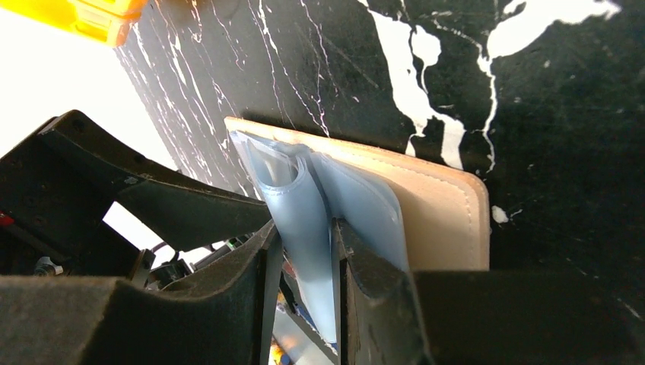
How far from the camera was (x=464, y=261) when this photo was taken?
0.092m

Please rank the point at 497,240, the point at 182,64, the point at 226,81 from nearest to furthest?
the point at 497,240, the point at 226,81, the point at 182,64

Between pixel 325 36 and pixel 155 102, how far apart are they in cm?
38.8

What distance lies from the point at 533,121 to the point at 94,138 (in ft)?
0.630

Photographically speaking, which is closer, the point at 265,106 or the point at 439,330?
the point at 439,330

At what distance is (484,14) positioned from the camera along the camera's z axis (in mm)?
59

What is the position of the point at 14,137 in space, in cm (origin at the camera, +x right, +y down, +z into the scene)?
(-45.7, -7.2, 48.3)

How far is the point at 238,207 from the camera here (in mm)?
187

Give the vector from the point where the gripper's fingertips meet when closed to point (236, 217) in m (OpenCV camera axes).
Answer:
(-0.042, 0.000, 0.042)

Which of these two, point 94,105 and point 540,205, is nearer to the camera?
point 540,205

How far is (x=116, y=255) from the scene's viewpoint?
7.55 inches

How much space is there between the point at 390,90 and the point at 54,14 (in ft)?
0.819

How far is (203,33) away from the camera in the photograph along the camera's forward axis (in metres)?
0.172

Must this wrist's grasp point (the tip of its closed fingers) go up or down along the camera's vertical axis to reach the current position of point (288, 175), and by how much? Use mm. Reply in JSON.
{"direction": "up", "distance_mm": 22}

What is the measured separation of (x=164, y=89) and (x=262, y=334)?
0.972 feet

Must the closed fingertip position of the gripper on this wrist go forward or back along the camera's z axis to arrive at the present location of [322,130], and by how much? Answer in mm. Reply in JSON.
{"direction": "back", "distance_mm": 23}

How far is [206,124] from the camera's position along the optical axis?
0.264 metres

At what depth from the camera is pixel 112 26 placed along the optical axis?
0.193 metres

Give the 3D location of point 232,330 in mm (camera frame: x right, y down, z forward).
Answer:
(-20, 32, 73)

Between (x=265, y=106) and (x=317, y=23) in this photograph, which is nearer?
(x=317, y=23)

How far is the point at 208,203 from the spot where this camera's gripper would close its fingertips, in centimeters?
6.7

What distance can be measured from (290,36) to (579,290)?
0.107m

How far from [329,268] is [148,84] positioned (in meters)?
0.361

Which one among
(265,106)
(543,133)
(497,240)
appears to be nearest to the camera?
(543,133)

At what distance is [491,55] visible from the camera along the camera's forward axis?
6.2 cm

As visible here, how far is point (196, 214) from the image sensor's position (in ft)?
0.621

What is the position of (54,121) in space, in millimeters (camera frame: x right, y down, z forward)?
(-135, -32, 163)
